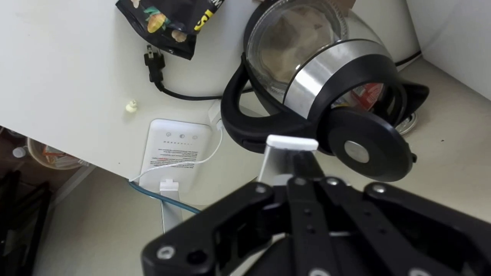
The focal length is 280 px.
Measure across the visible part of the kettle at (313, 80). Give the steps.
True size: about 23.6 cm
Edge pixels: (240, 64), (420, 105)
Size in the image = sqrt((420 - 240)^2 + (105 - 64)^2) = 185 px
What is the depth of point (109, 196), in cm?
111.2
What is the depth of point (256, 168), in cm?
64.2
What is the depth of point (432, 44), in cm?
46.5
